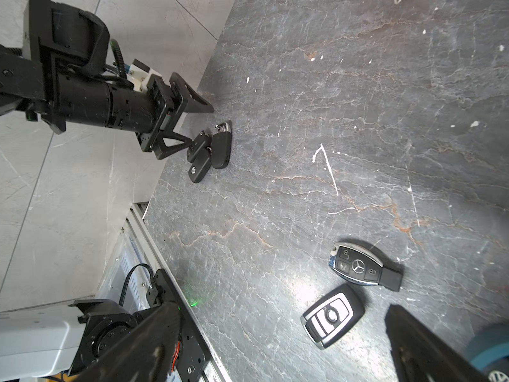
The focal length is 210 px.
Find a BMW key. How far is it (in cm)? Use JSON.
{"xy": [223, 137], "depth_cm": 37.8}
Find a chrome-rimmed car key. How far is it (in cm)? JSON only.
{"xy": [354, 263], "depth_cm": 22.7}
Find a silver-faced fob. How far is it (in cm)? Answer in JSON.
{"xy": [335, 313], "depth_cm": 22.8}
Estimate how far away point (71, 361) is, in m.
0.253
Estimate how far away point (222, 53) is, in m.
0.444
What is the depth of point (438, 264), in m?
0.200
